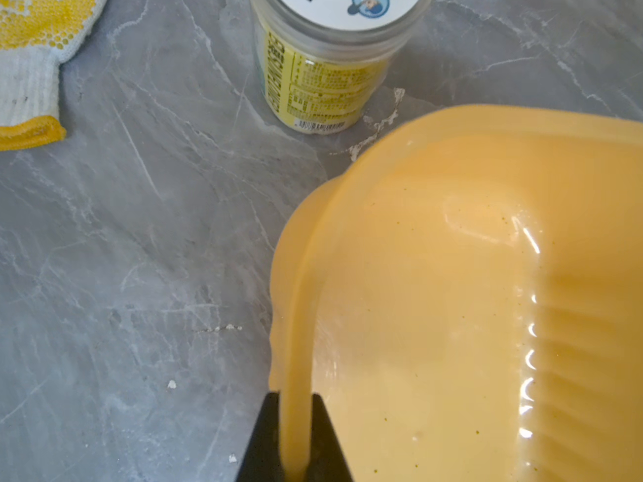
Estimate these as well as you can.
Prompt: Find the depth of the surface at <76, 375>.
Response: ~16.5 cm

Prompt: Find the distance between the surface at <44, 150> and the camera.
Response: ~17.3 cm

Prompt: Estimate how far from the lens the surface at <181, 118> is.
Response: ~19.1 cm

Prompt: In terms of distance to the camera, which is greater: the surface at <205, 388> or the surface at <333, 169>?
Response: The surface at <333, 169>

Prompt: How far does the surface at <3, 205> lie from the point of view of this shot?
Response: ~16.6 cm

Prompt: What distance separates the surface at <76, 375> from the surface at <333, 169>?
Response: ~17.9 cm

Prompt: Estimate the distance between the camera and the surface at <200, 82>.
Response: ~19.6 cm

